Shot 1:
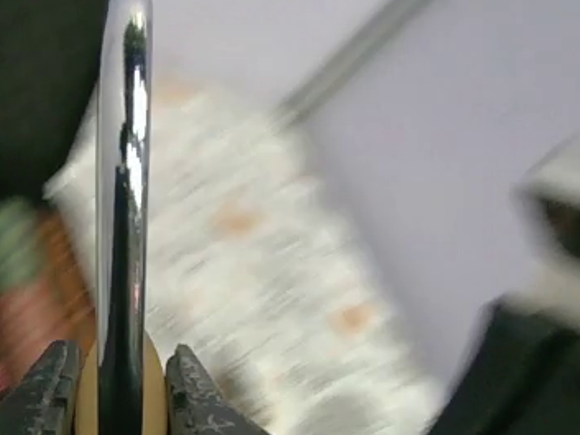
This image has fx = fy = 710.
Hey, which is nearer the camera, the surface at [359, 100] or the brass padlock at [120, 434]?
the brass padlock at [120, 434]
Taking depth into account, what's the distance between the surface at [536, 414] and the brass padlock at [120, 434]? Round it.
about 17 centimetres
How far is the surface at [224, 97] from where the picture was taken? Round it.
about 95 centimetres
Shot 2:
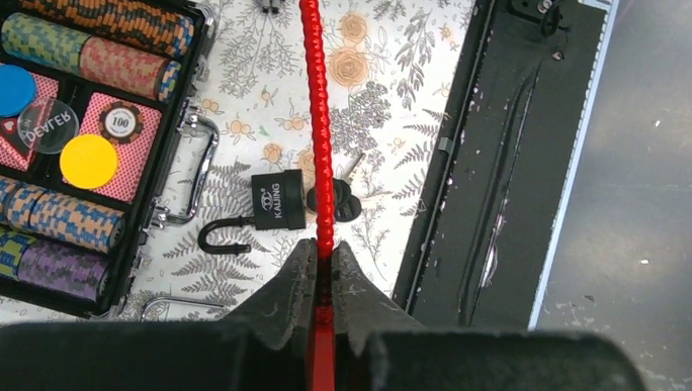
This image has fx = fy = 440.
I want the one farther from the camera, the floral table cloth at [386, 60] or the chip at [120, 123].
the floral table cloth
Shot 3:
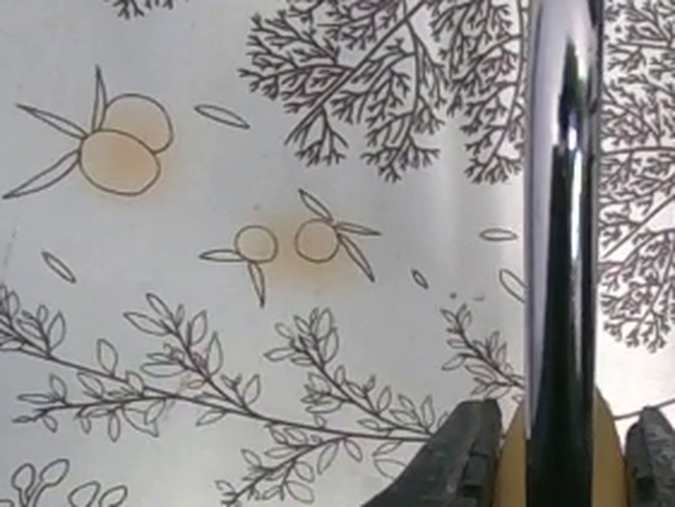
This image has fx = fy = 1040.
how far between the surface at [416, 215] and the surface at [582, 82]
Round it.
about 8 centimetres
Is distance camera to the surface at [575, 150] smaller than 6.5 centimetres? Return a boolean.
false
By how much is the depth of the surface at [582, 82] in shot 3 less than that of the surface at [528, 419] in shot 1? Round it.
15 centimetres
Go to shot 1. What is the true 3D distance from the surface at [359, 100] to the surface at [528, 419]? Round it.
about 84 centimetres
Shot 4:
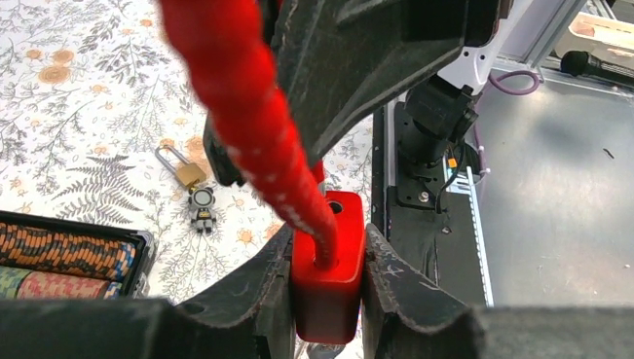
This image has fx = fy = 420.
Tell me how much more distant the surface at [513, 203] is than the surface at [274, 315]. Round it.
about 51 centimetres
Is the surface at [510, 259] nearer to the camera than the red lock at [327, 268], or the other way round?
the red lock at [327, 268]
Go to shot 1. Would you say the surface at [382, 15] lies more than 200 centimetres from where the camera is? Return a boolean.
false
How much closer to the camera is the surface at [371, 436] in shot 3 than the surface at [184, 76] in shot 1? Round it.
74 centimetres
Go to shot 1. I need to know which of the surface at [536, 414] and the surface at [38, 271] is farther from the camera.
the surface at [38, 271]
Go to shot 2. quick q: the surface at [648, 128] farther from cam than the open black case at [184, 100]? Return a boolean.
true
